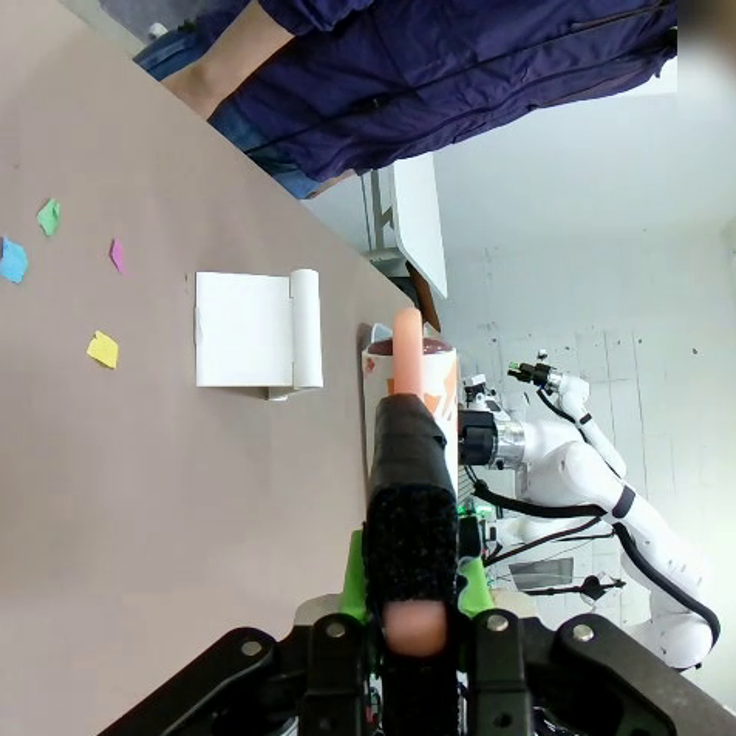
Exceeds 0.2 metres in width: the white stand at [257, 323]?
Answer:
No.
